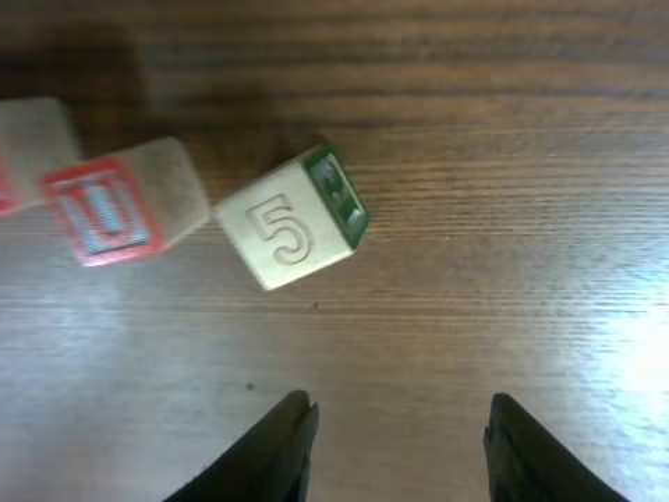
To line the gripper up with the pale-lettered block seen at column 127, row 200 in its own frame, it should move 8.0 centimetres to the left and 2.9 centimetres up.
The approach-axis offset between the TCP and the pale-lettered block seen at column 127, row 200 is 5.5 centimetres.
